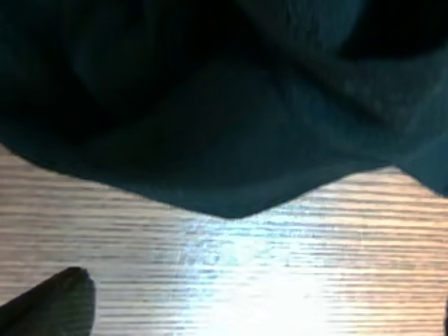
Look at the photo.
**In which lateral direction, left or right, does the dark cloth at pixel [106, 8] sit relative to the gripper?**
left

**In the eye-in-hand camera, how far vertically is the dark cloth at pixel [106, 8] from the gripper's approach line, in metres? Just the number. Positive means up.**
0.050

